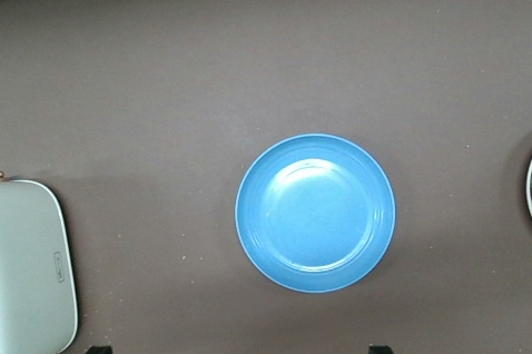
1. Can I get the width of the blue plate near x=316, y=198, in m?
About 0.199 m.
